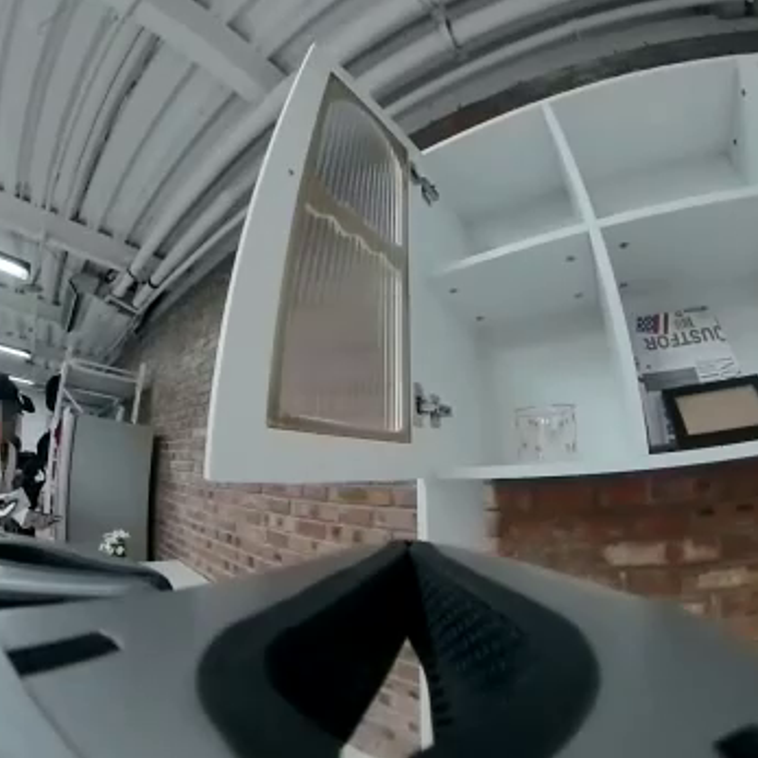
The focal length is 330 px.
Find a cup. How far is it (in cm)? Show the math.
Position in the image: (547, 431)
Endpoints: (514, 433), (575, 433)
Size in pixels = 575 - 514 = 61 px
Physical size: about 11.8 cm
Depth = focal length * physical size / size in pixels = 330 * 11.8 / 61 = 63.8 cm
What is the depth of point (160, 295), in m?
2.412
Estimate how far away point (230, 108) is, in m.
1.266
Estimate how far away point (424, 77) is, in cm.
93.6
